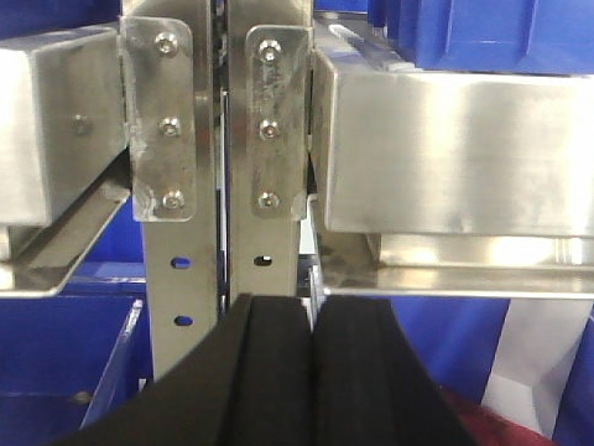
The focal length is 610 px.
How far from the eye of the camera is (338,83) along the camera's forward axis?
26.5cm

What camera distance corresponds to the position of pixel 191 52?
356mm

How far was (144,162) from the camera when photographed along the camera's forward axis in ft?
1.261

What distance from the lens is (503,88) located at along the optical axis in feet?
0.934

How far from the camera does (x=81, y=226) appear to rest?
332mm

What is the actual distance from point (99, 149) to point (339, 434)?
0.937 feet

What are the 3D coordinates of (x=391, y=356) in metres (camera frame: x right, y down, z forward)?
(0.015, 0.021, 0.097)

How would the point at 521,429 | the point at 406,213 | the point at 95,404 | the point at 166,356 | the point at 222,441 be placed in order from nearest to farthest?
the point at 222,441 < the point at 406,213 < the point at 166,356 < the point at 95,404 < the point at 521,429

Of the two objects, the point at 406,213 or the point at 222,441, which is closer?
the point at 222,441

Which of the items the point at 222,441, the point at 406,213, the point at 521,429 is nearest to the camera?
the point at 222,441

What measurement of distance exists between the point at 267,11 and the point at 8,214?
18.8 centimetres

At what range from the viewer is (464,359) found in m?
0.913

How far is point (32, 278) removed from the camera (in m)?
0.287

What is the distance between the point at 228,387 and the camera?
85 millimetres

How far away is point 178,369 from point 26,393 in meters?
0.926

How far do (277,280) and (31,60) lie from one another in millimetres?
247

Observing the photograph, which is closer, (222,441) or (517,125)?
(222,441)

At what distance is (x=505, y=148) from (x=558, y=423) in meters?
0.775

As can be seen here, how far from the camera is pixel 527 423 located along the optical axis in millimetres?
866

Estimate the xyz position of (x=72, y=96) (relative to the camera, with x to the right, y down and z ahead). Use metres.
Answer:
(-0.105, -0.060, 0.287)

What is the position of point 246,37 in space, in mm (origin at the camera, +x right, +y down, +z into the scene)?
(-30, -109, 358)

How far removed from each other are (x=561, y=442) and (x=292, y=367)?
0.930 metres

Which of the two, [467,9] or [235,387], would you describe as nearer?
[235,387]
